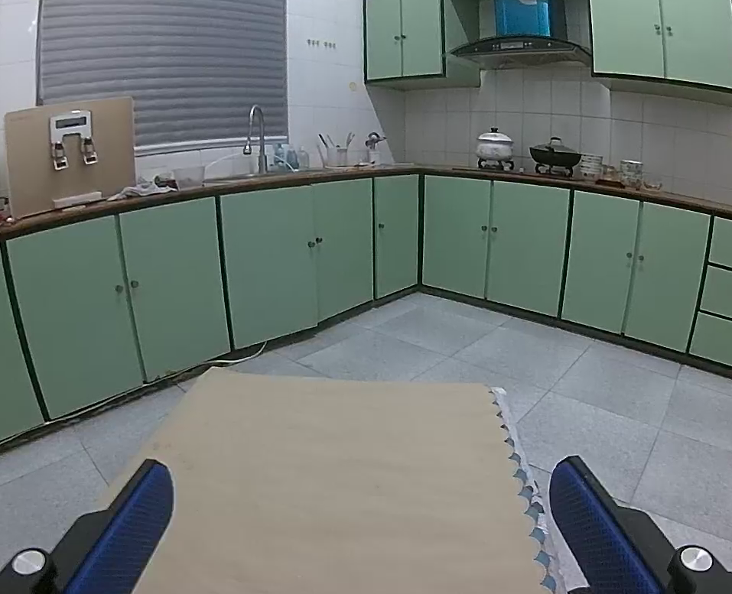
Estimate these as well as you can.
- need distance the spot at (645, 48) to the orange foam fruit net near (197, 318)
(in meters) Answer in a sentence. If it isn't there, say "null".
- null
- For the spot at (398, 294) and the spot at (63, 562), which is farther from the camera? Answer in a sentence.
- Out of the spot at (398, 294) and the spot at (63, 562), the one further from the camera is the spot at (398, 294).
